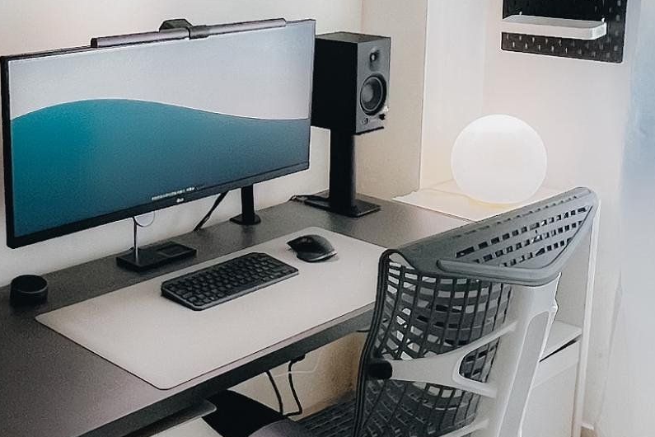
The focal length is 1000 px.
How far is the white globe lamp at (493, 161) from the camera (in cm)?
244.1
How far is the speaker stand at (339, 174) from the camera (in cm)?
243.6
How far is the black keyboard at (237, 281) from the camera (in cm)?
197.0
